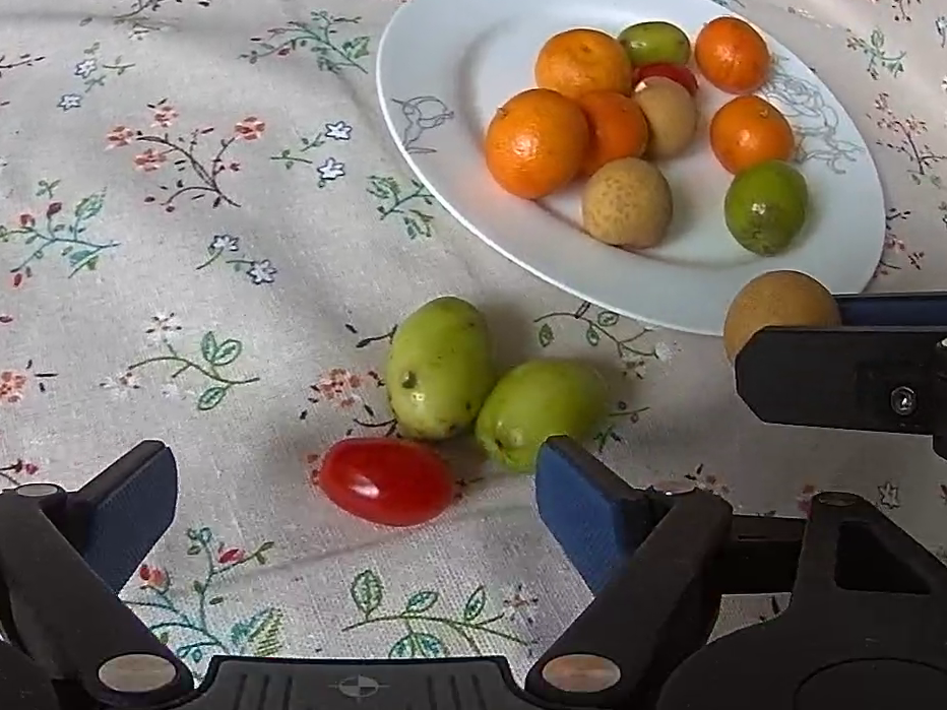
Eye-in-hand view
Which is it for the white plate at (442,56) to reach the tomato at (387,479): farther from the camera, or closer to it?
closer
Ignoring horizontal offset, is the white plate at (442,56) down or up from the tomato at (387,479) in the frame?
up
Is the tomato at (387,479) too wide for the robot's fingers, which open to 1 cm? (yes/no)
Yes
